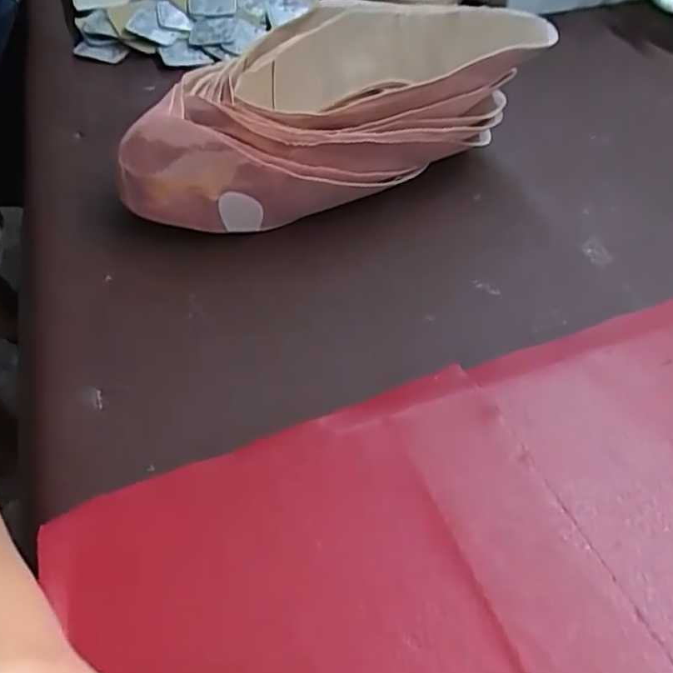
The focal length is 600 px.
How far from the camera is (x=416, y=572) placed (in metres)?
0.192

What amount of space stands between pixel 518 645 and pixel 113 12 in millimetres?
583

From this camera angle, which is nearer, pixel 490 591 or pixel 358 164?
pixel 490 591

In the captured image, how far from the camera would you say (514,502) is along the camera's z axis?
8.10 inches

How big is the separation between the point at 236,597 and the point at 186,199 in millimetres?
215

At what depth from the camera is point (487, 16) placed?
349mm

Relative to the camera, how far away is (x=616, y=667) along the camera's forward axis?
0.568ft

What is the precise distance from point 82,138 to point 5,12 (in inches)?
16.29

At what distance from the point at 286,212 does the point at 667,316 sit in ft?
0.650

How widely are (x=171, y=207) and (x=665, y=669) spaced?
0.292 metres

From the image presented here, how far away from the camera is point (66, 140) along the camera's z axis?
1.401 ft

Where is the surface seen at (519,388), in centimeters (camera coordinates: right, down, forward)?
(7.2, 2.0, 23.8)

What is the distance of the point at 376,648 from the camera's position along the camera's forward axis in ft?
0.582

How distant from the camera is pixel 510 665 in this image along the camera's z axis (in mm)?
174

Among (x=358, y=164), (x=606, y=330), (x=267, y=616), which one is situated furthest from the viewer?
(x=358, y=164)

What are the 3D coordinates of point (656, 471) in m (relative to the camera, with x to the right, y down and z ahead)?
(0.113, 0.048, 0.215)

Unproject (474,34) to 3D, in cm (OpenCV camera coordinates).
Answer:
(8.4, -18.4, 36.0)

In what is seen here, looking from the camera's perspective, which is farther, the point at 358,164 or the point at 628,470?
the point at 358,164

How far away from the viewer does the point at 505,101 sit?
36.2 centimetres

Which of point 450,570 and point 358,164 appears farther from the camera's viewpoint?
point 358,164

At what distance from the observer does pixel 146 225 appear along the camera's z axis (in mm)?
339

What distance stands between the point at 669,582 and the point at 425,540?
7.5 centimetres

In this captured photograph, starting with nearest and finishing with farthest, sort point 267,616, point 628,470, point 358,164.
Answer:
point 267,616 → point 628,470 → point 358,164
